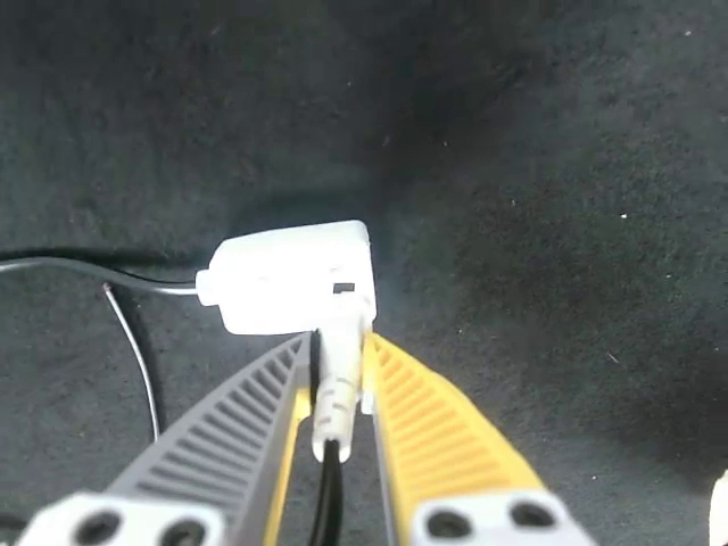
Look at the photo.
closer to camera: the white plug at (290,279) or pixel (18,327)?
the white plug at (290,279)
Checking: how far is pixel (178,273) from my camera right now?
18 cm
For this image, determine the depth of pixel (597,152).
16 cm
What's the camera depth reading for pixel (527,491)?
8 cm
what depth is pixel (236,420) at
10 cm
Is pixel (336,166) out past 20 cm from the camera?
no
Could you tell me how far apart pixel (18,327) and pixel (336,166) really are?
13 cm
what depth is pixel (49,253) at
18 cm
